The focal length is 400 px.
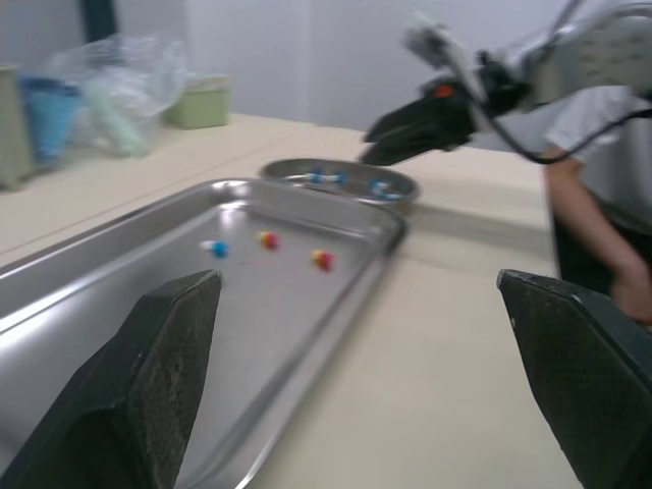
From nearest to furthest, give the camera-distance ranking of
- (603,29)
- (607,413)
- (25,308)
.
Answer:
1. (607,413)
2. (25,308)
3. (603,29)

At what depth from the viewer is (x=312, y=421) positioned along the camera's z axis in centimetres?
18.2

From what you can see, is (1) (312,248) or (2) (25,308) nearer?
(2) (25,308)

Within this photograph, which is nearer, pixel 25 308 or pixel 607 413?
pixel 607 413

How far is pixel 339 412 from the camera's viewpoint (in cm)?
18.7

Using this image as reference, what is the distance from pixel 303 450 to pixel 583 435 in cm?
12.5

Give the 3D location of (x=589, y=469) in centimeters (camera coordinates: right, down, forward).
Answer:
(4.5, 3.9, 6.9)

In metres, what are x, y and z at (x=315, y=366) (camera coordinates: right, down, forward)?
(-0.006, 0.057, 0.187)

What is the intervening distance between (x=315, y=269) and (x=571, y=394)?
0.24 m

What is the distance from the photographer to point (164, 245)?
324 mm

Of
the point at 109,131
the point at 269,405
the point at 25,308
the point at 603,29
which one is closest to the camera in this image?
the point at 269,405

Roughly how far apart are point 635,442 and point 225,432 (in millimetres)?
156

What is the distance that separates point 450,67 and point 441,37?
2.6cm

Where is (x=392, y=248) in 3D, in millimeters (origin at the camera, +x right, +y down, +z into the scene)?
(47, 3, 295)

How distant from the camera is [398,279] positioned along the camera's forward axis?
29.7 cm

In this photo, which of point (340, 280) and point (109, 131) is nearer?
point (340, 280)

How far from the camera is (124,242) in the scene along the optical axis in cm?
30.2

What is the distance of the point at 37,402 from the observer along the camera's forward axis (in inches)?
7.20

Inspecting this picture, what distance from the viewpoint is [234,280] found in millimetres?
285

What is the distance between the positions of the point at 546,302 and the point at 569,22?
1.115ft

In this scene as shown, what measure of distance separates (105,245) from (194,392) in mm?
250

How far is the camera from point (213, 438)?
17.2 cm

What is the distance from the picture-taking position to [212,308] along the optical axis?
0.09 meters
